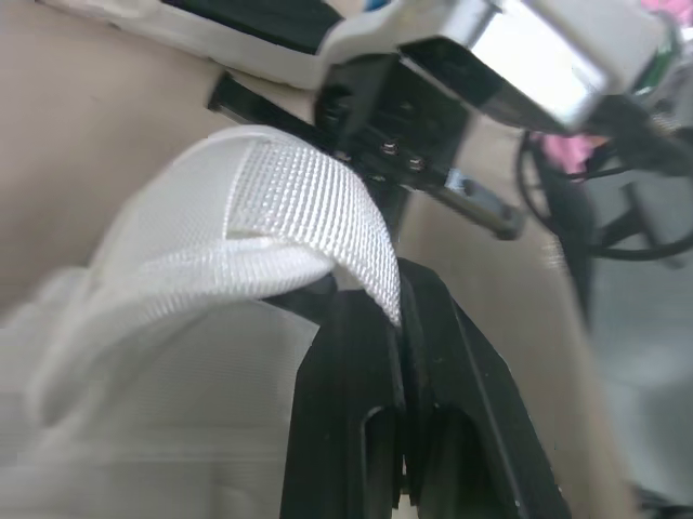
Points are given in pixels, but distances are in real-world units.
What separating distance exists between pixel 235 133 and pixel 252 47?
189 mm

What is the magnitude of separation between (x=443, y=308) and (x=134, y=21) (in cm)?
23.8

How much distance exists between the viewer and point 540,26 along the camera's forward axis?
0.09m

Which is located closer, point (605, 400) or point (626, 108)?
point (626, 108)

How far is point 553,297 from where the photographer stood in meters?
0.27

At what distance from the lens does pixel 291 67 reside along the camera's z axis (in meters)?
0.25

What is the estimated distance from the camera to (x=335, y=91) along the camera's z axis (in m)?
0.15

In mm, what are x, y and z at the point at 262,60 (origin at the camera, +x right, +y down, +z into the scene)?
(-49, -114, 248)

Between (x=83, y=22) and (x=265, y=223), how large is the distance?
9.11 inches

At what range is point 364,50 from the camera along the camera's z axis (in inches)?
5.38

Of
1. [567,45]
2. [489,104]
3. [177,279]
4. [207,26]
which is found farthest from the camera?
[207,26]

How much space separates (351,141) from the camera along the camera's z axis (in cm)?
13.2

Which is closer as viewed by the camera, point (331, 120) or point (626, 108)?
point (626, 108)

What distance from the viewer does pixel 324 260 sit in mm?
67

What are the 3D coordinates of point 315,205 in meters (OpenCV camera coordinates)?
(-0.005, -0.008, 0.070)

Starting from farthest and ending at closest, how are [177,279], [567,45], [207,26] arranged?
1. [207,26]
2. [567,45]
3. [177,279]

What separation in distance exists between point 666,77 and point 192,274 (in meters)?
0.27

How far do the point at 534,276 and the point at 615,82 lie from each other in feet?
0.64

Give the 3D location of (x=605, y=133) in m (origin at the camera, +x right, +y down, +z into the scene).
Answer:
(0.073, -0.035, 0.120)

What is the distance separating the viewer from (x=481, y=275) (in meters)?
0.25

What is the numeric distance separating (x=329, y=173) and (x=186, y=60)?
207 millimetres

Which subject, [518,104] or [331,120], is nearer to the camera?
[518,104]

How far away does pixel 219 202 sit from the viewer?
0.07m
